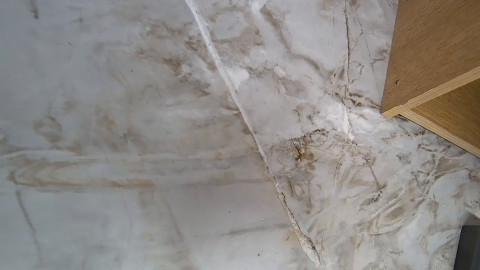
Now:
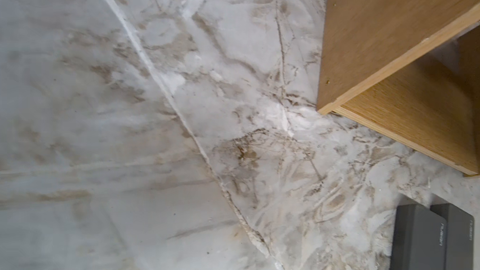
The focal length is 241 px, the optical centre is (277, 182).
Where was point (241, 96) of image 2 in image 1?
[303, 93]
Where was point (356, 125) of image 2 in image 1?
[423, 131]
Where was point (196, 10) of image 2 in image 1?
[265, 2]
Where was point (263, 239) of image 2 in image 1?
[314, 247]
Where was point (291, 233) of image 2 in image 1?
[344, 244]
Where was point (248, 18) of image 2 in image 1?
[316, 11]
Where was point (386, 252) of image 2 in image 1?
out of view
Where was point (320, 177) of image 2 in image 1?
[379, 186]
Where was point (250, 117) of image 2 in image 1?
[310, 116]
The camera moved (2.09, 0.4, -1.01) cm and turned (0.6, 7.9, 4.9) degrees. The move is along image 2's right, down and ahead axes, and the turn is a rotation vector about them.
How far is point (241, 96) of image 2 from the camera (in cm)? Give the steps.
In image 1: (303, 93)
Lens distortion: small, but non-square pixels can throw off triangulation
Estimated depth ~ 22.8 cm
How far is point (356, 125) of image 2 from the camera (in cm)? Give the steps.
In image 1: (423, 131)
Lens distortion: small
Without the rotation = (423, 131) rotated by (-0.6, -7.9, -4.9) degrees = (376, 127)
Parallax in x = 376 - 356 = 20 px
Pixels from centre = 376 - 277 = 99 px
Depth = (focal length * move right - pixels from centre * move ahead) / parallax = (241 * 2.09 - 99 * (-1.01)) / 20 = (503.69 - (-99.99)) / 20 = 603.68 / 20 = 30.2 cm
